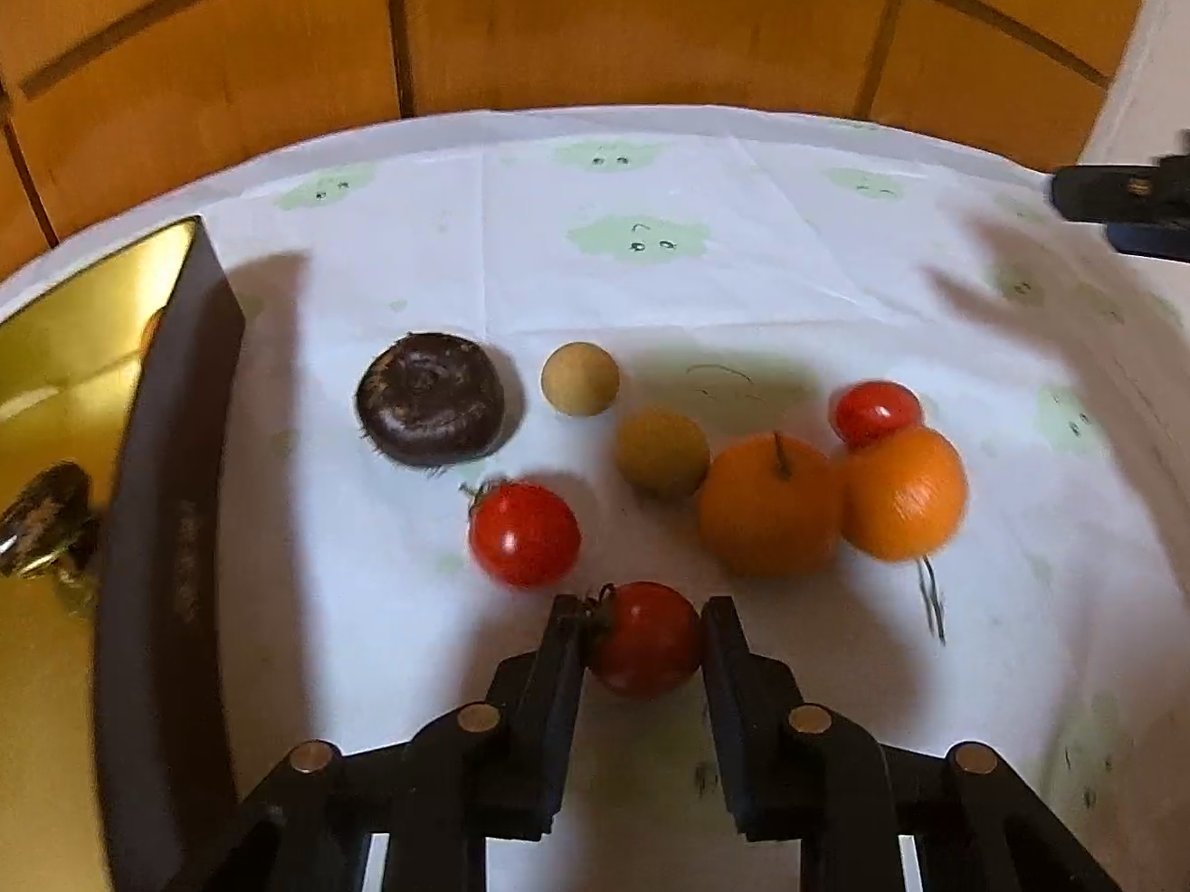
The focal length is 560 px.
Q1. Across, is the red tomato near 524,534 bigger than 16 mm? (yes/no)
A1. yes

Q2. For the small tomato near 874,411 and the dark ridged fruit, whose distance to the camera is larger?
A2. the small tomato

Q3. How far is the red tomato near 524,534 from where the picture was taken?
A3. 132 mm

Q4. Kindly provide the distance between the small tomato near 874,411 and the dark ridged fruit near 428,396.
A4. 141 mm

